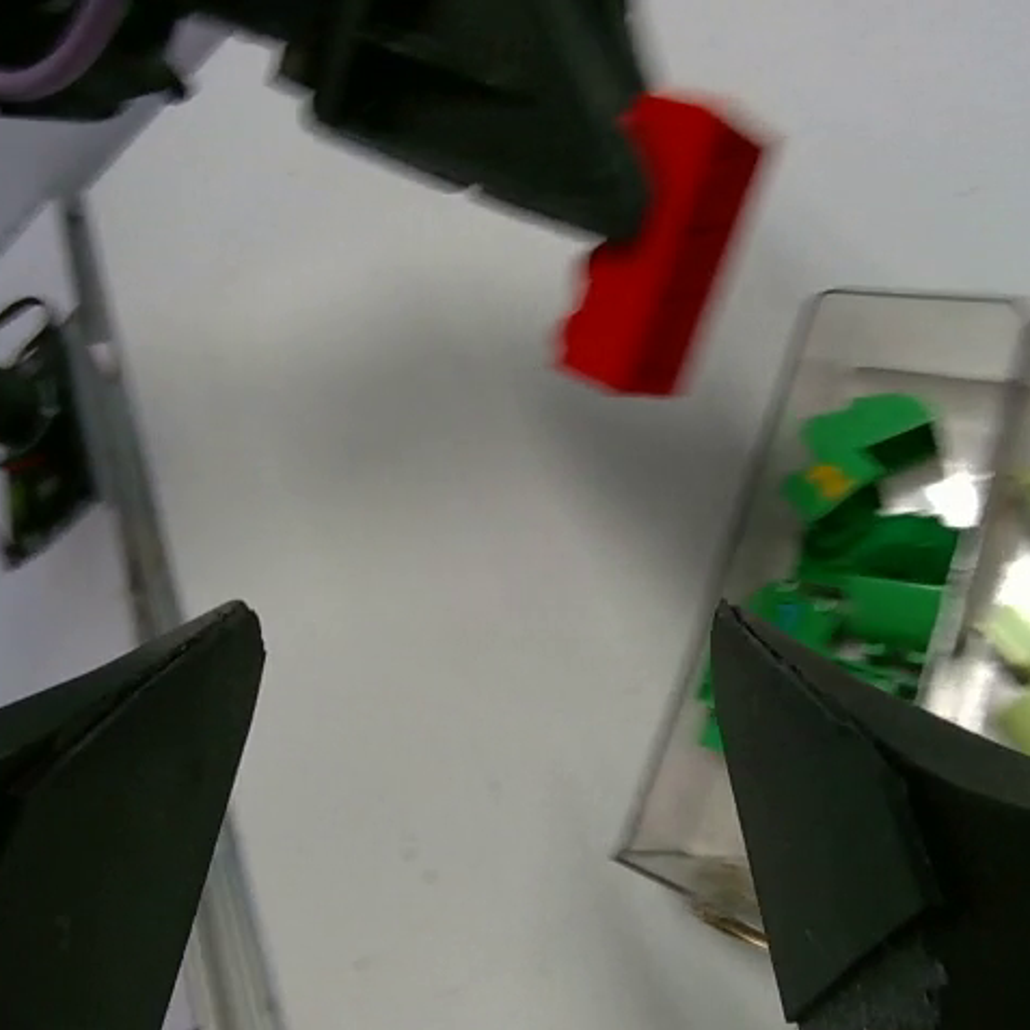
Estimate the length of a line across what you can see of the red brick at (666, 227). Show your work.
True size ≈ 6.2 cm
Edge pixels: (615, 391), (705, 105)
Apparent size = sqrt((705 - 615)^2 + (391 - 105)^2) = 300 px
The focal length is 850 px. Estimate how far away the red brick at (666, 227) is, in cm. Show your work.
Depth = focal length * true size / apparent size = 850 * 6.2 / 300 = 17.6 cm
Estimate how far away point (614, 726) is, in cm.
37.5
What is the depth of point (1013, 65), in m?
0.379
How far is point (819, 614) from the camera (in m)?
0.313
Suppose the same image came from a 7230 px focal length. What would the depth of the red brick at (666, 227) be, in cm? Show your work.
Depth = focal length * true size / apparent size = 7230 * 6.2 / 300 = 149.4 cm
